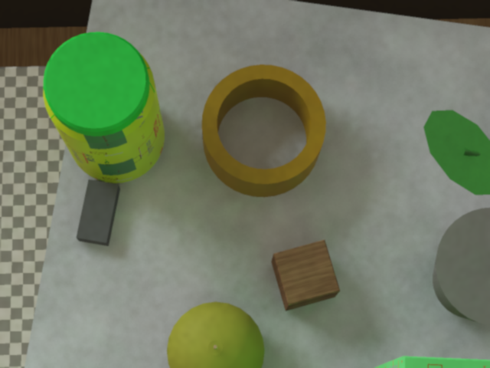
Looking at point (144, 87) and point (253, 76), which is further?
point (253, 76)

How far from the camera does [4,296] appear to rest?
2.746 feet

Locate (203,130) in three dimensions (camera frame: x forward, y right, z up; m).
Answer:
(0.822, -0.034, 0.043)

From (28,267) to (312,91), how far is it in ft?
0.90

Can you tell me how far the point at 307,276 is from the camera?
802 millimetres

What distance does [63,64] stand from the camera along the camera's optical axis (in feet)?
2.38

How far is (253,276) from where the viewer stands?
0.84m

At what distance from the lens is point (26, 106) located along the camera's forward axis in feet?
2.87

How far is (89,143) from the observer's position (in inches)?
28.99

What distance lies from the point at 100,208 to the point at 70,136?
0.382 ft

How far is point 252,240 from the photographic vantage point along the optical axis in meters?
0.85

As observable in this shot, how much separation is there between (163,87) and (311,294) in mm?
225

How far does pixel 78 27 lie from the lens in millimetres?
1571

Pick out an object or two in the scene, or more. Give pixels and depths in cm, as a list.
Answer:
- jar (105, 106): 71.9 cm
- block (305, 275): 80.2 cm

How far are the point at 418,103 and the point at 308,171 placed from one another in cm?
12.1

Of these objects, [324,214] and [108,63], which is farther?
[324,214]

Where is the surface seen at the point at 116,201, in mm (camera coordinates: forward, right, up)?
(850, -107, -14)

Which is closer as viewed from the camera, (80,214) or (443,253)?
(443,253)
